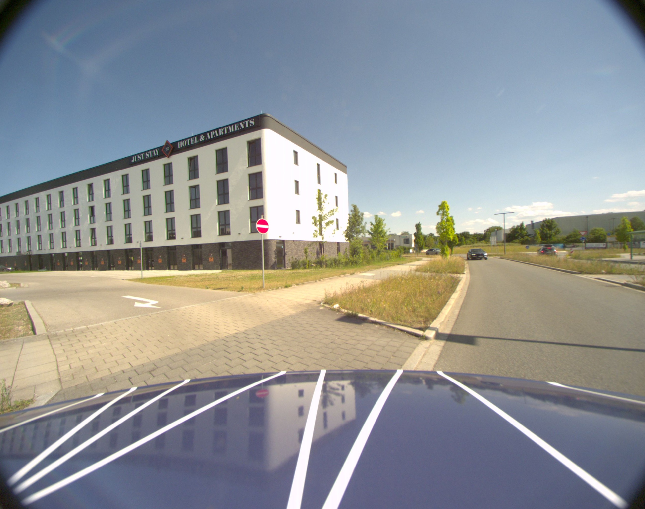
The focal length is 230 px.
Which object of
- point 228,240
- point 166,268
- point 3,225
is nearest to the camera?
point 228,240

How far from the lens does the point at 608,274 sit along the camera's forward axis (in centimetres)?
1066

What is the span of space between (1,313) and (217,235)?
16.2 m

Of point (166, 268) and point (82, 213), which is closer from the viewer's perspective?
point (166, 268)

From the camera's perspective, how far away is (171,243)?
2620 cm

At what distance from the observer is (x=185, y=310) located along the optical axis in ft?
21.3

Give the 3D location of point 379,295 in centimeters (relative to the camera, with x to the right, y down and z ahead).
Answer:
(188, 130, 766)

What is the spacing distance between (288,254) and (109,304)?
15360 mm

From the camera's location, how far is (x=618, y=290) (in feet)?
25.8

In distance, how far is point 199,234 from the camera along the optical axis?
82.0 ft

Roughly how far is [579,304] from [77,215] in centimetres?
5336

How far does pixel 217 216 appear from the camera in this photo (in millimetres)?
23456

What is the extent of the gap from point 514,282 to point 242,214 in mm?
21152

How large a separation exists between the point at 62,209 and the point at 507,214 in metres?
71.0

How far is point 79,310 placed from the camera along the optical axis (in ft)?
24.3

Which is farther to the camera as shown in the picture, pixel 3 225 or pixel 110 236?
pixel 3 225

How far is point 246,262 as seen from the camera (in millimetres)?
22134

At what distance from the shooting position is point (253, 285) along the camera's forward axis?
11.1 m

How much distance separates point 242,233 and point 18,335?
17.9 metres

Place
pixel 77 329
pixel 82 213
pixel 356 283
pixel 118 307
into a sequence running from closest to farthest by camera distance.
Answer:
pixel 77 329 → pixel 118 307 → pixel 356 283 → pixel 82 213

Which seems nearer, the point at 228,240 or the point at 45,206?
the point at 228,240

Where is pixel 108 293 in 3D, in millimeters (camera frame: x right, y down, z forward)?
(-11018, 1892, 11605)

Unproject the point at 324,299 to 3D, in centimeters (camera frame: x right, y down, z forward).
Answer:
(1, 145, 776)
